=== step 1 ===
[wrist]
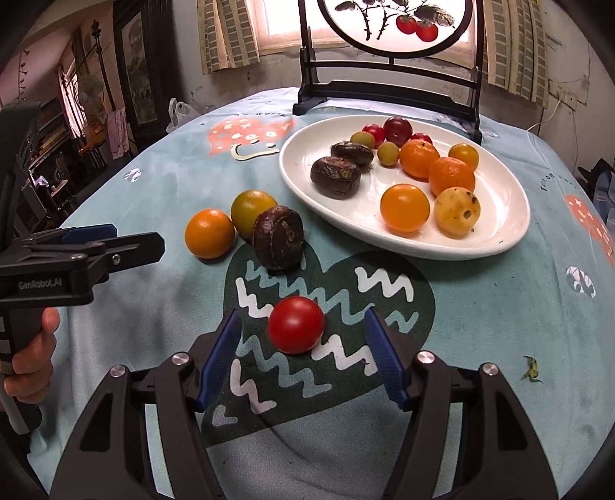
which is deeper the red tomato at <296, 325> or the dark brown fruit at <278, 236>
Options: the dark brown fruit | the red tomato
the dark brown fruit

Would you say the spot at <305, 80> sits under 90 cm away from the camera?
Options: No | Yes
Yes

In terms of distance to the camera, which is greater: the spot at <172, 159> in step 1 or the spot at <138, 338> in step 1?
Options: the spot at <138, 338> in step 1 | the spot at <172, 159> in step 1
the spot at <172, 159> in step 1

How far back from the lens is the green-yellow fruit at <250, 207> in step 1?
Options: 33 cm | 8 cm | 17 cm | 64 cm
17 cm

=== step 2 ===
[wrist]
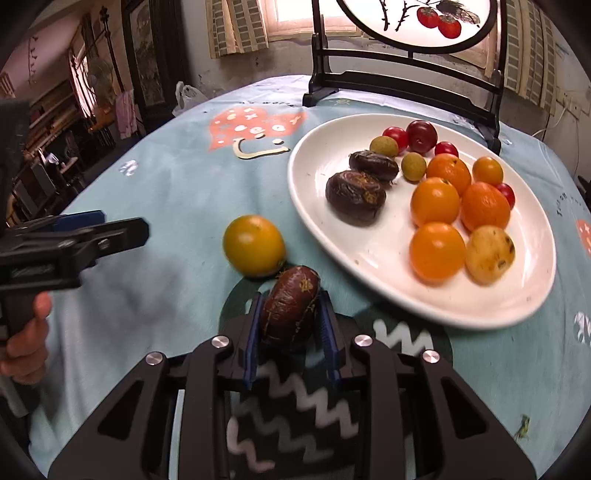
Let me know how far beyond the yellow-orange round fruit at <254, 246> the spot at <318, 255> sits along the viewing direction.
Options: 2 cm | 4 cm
2 cm

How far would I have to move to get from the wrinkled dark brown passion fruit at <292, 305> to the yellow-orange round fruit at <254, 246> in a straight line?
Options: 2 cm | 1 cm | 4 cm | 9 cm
4 cm

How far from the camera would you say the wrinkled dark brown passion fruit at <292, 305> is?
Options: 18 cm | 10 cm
10 cm

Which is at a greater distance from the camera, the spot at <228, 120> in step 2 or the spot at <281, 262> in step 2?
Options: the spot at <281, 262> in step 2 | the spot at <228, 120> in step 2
the spot at <228, 120> in step 2

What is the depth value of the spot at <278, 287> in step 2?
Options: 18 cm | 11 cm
11 cm

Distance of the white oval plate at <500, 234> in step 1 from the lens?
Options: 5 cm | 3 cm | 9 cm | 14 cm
14 cm

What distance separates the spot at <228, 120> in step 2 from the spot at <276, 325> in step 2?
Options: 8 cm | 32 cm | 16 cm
32 cm

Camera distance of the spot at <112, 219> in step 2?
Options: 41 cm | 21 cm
21 cm

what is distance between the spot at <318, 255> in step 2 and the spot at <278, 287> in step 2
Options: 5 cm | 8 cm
5 cm

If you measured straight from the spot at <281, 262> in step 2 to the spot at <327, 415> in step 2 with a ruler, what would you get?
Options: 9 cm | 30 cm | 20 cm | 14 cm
9 cm

